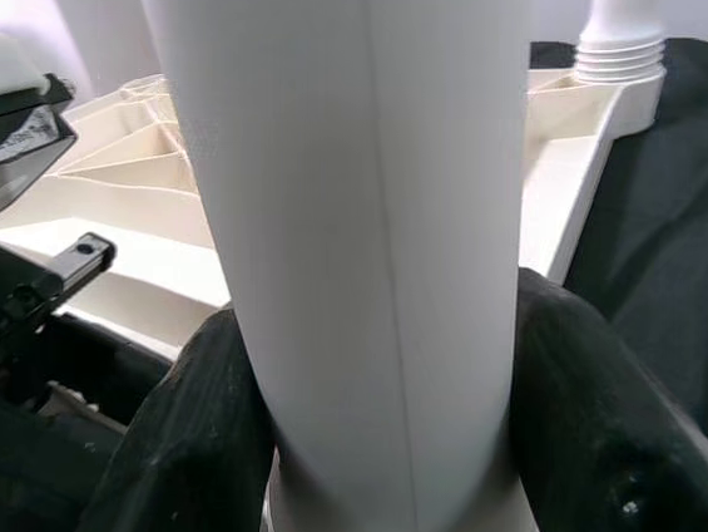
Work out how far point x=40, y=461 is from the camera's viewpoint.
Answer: That's 4.1 in.
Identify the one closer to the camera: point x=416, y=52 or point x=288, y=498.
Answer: It looks like point x=416, y=52 is nearer.
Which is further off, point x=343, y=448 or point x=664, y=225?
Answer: My answer is point x=664, y=225.
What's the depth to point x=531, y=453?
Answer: About 2.6 in.
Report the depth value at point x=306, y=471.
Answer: Roughly 2.6 in.
